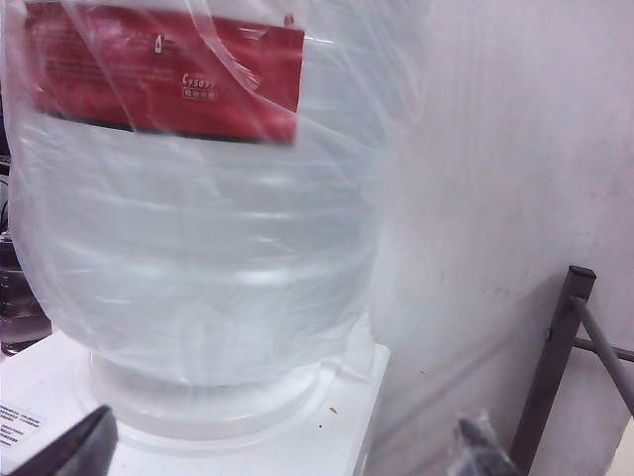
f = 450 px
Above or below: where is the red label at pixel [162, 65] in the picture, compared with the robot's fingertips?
Above.
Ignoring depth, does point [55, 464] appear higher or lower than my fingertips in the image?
Lower.
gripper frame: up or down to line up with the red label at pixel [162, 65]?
Up.
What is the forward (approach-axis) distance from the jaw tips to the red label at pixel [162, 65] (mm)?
157 millimeters.
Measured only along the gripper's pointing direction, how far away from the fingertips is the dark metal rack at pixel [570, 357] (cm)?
25.2 centimeters.
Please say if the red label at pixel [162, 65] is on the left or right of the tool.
Left.
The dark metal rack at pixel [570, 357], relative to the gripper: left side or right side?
Right.
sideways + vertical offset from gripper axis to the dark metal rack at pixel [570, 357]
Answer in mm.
Right: 241 millimeters, down: 244 millimeters.
